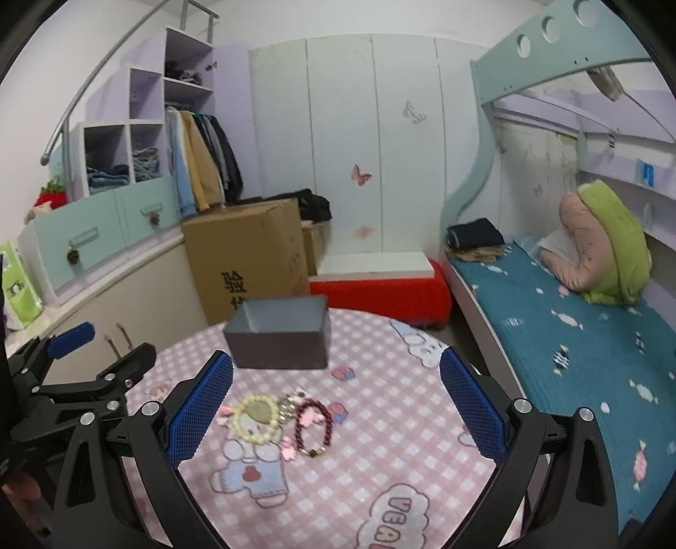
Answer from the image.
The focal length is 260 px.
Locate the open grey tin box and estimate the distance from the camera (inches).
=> (279, 334), 13.0 inches
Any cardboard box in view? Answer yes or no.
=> Yes
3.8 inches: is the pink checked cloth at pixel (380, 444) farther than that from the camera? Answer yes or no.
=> Yes
